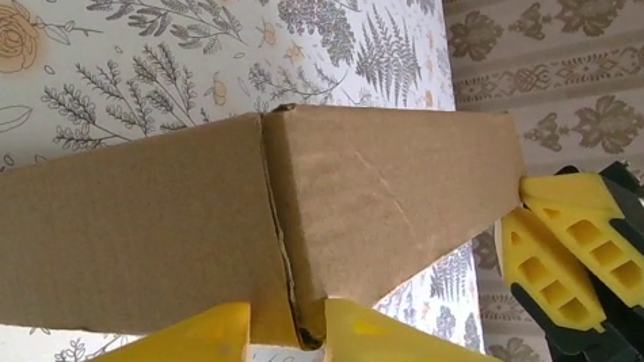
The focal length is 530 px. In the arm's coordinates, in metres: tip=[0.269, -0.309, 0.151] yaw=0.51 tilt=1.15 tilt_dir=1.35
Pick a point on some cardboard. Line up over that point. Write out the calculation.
Cardboard: pixel (284, 209)
Where the gripper would land: (127, 323)
Gap right in the image ≈ -0.003 m
Gap up in the image ≈ 0.021 m
Image right, in the arm's axes = (cos(yaw), sin(yaw)) = (cos(0.51), sin(0.51)) = (0.873, 0.488)
Image up, in the arm's axes = (-sin(yaw), cos(yaw)) = (-0.488, 0.873)
Move = gap right * image right + gap up * image up = -0.003 * (0.873, 0.488) + 0.021 * (-0.488, 0.873) = (-0.013, 0.017) m
Goal = tip + move = (0.269, -0.309) + (-0.013, 0.017) = (0.256, -0.292) m
Distance to move = sqrt((-0.013)^2 + 0.017^2) = 0.021 m
Lined up before the move (within 0.02 m)? 0.021 >= 0.02, so no
